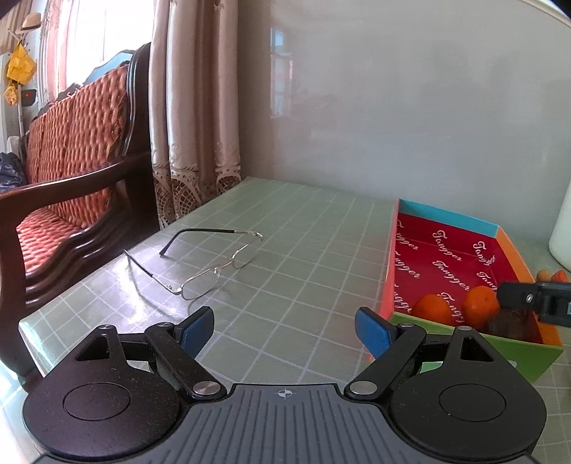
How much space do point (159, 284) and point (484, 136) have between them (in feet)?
1.94

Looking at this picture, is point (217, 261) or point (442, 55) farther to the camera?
point (442, 55)

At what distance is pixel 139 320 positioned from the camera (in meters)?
0.21

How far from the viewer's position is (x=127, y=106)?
546 millimetres

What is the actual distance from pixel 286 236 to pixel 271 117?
346 mm

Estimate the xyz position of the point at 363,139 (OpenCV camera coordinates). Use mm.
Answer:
(160, -218, 498)

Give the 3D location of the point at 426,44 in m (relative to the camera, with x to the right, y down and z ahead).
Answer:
(0.272, -0.387, 0.348)

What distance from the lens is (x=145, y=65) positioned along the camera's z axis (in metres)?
0.50

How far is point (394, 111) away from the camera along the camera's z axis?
1.458 ft

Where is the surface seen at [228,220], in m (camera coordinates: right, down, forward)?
(-0.084, -0.038, 0.393)

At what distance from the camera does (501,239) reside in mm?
275

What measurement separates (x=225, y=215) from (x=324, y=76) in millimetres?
355

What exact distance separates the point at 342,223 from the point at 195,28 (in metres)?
0.52

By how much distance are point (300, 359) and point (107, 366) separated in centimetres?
15.4

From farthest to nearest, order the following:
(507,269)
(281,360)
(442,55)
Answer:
(442,55) → (507,269) → (281,360)

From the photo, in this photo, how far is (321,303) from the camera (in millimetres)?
248

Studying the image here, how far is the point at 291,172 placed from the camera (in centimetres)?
60.1

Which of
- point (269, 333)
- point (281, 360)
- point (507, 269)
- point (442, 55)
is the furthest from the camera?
point (442, 55)

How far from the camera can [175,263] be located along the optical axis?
0.29 meters

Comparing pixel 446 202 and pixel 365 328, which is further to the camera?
pixel 446 202

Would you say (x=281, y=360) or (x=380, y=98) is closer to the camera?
(x=281, y=360)

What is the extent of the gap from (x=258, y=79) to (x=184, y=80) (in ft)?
0.56

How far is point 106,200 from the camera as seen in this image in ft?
1.97
